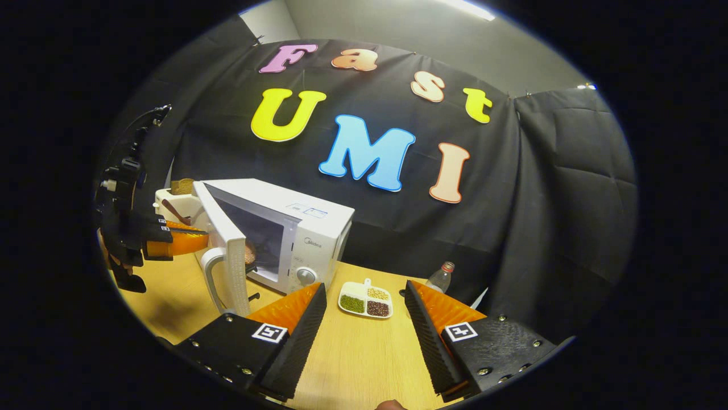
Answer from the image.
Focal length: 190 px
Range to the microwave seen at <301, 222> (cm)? The microwave seen at <301, 222> sits about 31.2 centimeters away.
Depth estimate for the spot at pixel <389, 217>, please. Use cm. 74.9 centimeters from the camera.
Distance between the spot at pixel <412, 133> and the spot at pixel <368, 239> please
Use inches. I get 22.1 inches.
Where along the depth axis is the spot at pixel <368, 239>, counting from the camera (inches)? It's 29.8 inches away.
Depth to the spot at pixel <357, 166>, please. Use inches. Around 28.2 inches.
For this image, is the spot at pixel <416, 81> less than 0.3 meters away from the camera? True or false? false
